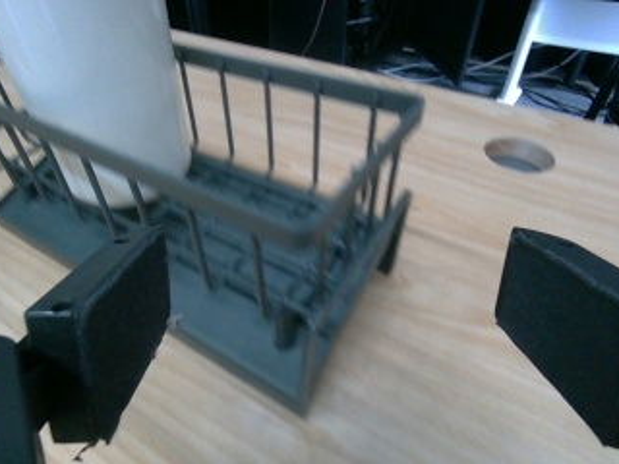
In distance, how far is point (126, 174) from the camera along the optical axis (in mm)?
135

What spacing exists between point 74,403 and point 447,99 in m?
0.40

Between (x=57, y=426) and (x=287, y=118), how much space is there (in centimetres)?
32.8

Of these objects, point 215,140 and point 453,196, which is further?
point 215,140

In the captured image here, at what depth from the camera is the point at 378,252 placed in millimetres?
196

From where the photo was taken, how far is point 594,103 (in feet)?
2.64

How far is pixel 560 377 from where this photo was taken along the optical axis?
8.1 cm

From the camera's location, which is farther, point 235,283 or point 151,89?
point 235,283

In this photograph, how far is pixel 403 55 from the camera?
1.93 meters

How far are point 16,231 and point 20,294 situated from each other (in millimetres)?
45

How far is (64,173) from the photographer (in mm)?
205

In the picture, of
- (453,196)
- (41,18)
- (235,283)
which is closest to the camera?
(41,18)

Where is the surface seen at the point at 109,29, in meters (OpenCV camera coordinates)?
(-0.072, -0.073, 0.147)

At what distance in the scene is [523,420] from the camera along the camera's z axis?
0.572 ft

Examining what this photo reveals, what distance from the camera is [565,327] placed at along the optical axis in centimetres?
7.9

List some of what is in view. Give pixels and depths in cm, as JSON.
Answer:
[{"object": "cup", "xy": [89, 78], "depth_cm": 15.3}]

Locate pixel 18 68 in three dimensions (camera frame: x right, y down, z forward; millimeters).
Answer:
(-109, -61, 152)
